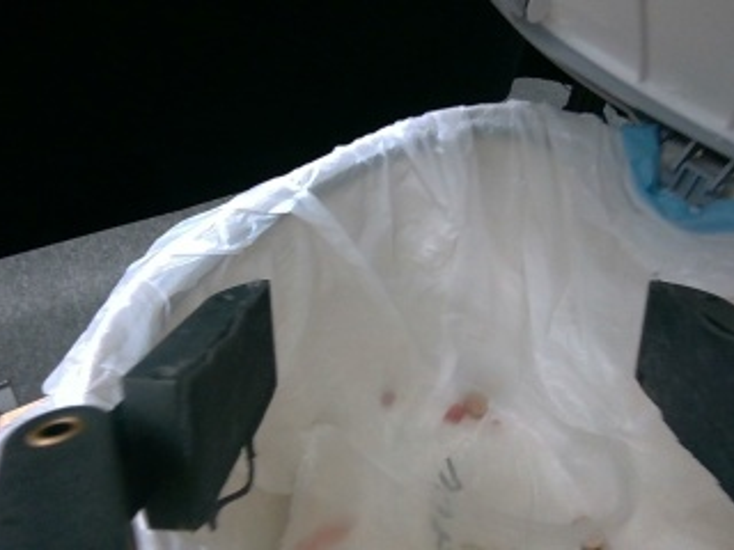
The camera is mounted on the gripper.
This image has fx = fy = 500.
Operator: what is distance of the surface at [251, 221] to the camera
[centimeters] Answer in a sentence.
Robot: From the look of it, the surface at [251, 221] is 16.6 cm from the camera.
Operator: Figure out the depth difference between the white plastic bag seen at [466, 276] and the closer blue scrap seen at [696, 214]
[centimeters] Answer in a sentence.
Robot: The range offset of the white plastic bag seen at [466, 276] beyond the blue scrap seen at [696, 214] is 10.4 cm.
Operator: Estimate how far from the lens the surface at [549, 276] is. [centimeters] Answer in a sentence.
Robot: The z-distance from the camera to the surface at [549, 276] is 23.4 cm.
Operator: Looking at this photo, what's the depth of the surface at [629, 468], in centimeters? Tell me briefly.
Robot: The surface at [629, 468] is at a depth of 24.8 cm.
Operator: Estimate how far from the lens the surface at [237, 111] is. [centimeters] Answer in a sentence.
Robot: From the lens, the surface at [237, 111] is about 97.8 cm away.
